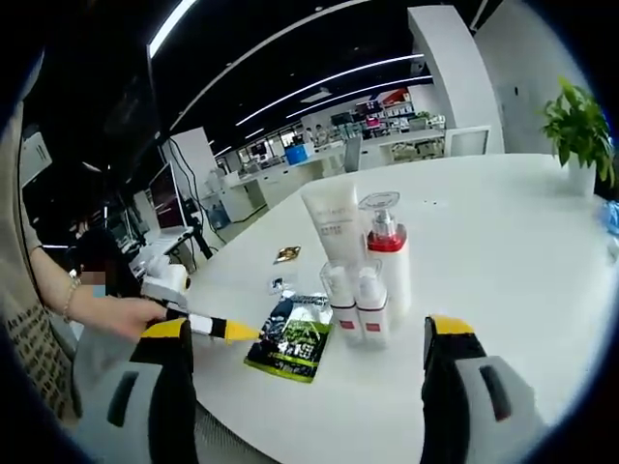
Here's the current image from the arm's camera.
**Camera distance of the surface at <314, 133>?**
206.3 inches

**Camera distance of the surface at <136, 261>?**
21.5 inches

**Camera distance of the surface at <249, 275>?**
18.9 inches

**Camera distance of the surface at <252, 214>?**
155.1 inches

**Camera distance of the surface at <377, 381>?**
6.6 inches

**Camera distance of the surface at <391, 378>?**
6.5 inches

